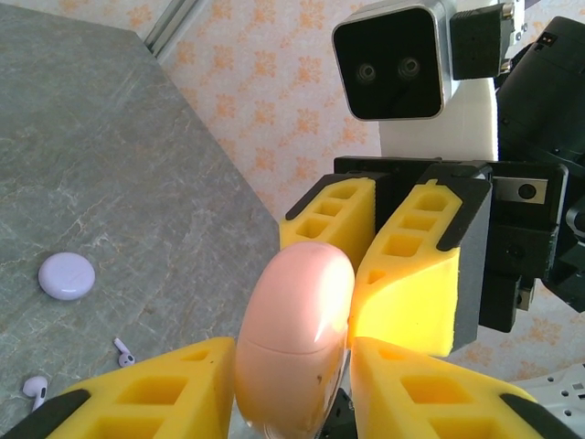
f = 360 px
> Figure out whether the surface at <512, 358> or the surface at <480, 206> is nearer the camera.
The surface at <480, 206>, by the look of it.
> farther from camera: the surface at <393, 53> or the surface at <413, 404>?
I'd go with the surface at <393, 53>.
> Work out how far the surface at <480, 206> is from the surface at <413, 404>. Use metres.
roughly 0.073 metres
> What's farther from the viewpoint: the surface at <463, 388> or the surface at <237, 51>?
The surface at <237, 51> is more distant.
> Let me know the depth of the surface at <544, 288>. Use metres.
The surface at <544, 288> sits about 0.628 metres away.
